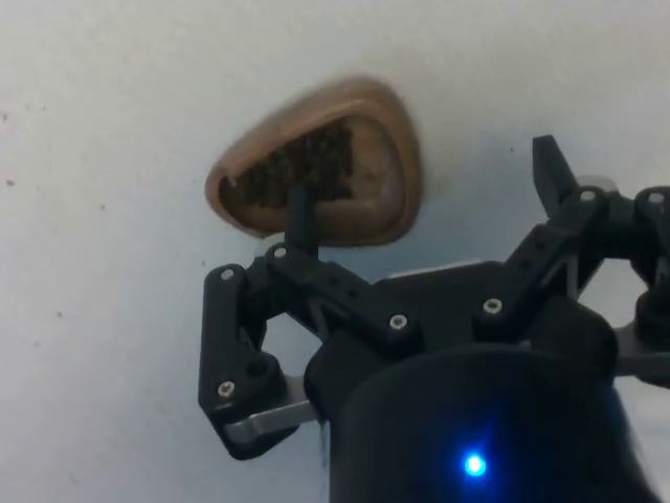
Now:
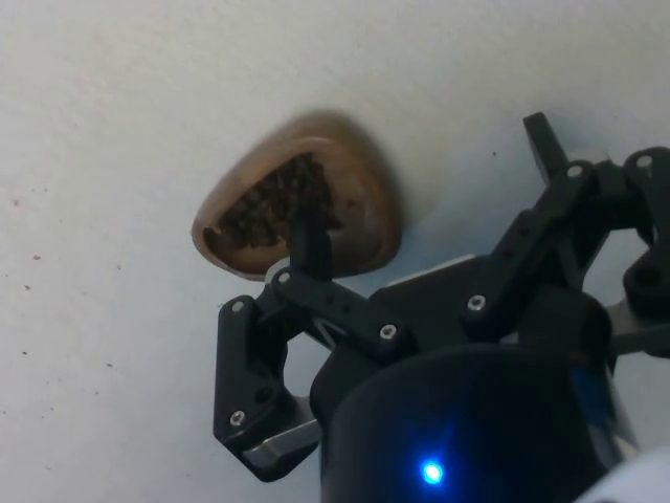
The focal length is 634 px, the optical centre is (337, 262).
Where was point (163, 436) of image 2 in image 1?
[99, 398]
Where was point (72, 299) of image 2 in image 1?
[38, 235]
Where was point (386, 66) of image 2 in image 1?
[438, 44]
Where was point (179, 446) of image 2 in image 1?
[114, 411]
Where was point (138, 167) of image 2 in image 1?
[157, 101]
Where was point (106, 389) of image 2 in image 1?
[48, 340]
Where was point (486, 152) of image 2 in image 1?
[505, 145]
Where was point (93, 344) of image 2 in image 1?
[48, 288]
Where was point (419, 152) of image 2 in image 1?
[445, 134]
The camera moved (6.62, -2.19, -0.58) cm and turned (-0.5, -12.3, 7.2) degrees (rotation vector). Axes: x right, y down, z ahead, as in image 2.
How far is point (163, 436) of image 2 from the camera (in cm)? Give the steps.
In image 1: (99, 398)
Lens distortion: small
Without the rotation = (99, 398) rotated by (0.5, 12.3, -7.2) degrees = (262, 404)
Parallax in x = 262 - 163 = 99 px
Pixels from centre = 262 - 337 = -75 px
Depth = (focal length * move right - pixels from centre * move ahead) / parallax = (634 * 6.62 - (-75) * (-0.58)) / 99 = (4197.08 - 43.5) / 99 = 4153.58 / 99 = 42.0 cm
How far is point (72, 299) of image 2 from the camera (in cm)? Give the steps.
In image 1: (38, 235)
Lens distortion: small
Without the rotation = (38, 235) rotated by (0.5, 12.3, -7.2) degrees = (190, 258)
Parallax in x = 190 - 72 = 118 px
Pixels from centre = 190 - 337 = -147 px
Depth = (focal length * move right - pixels from centre * move ahead) / parallax = (634 * 6.62 - (-147) * (-0.58)) / 118 = (4197.08 - 85.26) / 118 = 4111.82 / 118 = 34.8 cm
